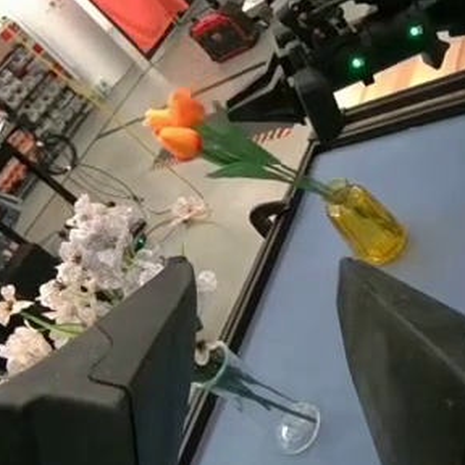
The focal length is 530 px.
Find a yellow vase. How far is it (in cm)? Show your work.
Pixel: (372, 231)
Edge pixels: (331, 192), (396, 257)
Size in pixels = √((396 - 331)² + (257 - 192)²) = 92 px
Real size ≈ 11.1 cm
Depth = focal length · real size / size in pixels = 530 · 11.1 / 92 = 63.9 cm
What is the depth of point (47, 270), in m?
2.610
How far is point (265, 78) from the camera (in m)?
0.536
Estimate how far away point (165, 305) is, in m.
0.082
